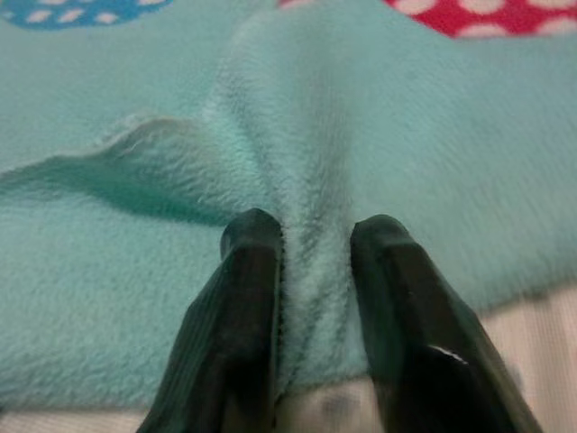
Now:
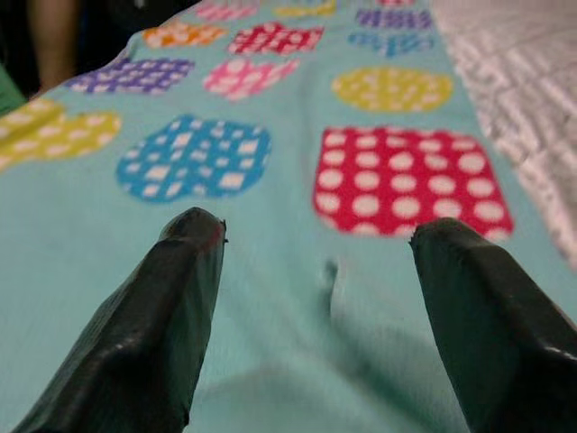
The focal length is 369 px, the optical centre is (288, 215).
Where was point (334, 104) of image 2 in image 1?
out of view
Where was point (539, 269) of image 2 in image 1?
out of view
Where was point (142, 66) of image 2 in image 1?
out of view
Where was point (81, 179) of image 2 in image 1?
out of view
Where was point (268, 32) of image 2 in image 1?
out of view
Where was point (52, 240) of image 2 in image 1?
out of view
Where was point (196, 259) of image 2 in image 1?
on the gripper
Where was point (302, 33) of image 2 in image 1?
out of view
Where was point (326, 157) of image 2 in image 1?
out of view
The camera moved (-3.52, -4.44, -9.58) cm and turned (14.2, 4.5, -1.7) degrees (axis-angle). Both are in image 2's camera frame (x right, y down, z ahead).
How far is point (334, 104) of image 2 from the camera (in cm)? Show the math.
Match in image 1: out of view, so can't triangulate
Depth ≈ 38.7 cm
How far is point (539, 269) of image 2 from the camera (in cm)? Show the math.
Match in image 1: out of view, so can't triangulate
Depth ≈ 21.7 cm
